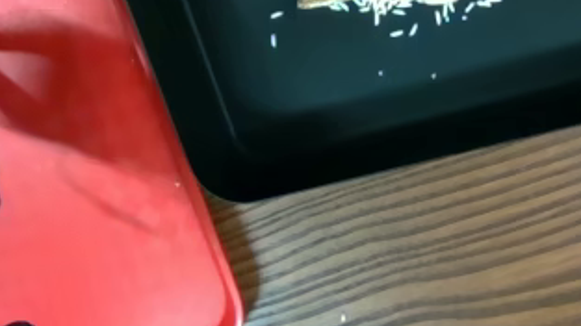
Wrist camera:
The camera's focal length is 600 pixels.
Tell me the depth offset from the surface at (381,91) to the surface at (251,258). In centimetres, please.
Answer: 5.5
What distance separates the surface at (476,199) from the camera? In centimetres, please.
Answer: 31.0
distance camera the surface at (93,150)
In centimetres, please.
Answer: 35.2
